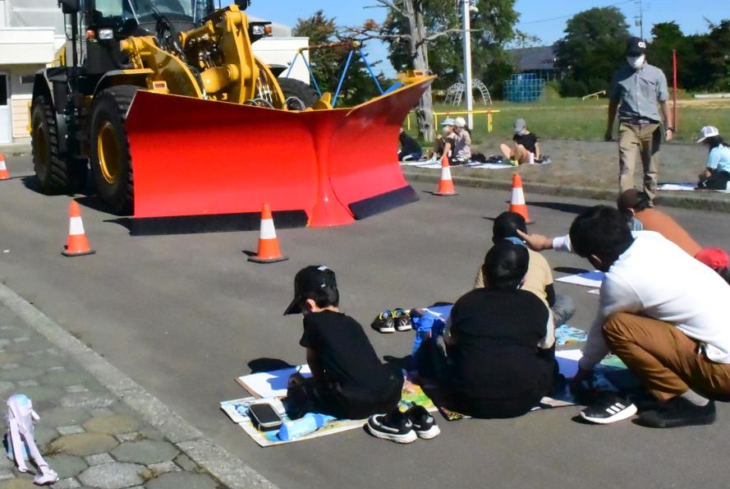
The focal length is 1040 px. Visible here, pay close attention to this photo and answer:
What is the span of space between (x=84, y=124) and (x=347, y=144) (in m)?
4.51

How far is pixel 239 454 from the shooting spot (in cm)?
502

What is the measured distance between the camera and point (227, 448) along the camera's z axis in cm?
508

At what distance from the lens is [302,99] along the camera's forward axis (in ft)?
46.3

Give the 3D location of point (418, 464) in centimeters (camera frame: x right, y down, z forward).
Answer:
(24, 101, 486)

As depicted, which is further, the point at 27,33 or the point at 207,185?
the point at 27,33

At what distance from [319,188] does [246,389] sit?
6077 millimetres

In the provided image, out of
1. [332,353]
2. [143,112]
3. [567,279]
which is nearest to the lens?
[332,353]

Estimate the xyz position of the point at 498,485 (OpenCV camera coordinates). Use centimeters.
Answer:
(57, 104, 463)

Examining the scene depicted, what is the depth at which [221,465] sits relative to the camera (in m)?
4.64

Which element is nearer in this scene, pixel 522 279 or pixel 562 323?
pixel 522 279

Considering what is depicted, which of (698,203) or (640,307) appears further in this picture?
(698,203)

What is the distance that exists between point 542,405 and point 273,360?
182 centimetres

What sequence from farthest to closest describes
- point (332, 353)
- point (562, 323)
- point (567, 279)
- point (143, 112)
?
point (143, 112), point (567, 279), point (562, 323), point (332, 353)

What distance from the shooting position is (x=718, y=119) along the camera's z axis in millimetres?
30260

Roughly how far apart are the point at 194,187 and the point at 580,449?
287 inches

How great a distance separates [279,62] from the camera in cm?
3441

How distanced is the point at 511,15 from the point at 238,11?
56.7 metres

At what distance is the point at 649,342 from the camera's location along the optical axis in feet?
16.9

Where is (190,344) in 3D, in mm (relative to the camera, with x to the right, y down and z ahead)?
(-1185, 678, 7035)

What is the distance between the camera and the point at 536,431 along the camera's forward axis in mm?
5250

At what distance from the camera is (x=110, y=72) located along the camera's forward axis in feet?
44.5

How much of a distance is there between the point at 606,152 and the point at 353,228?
8.91 meters
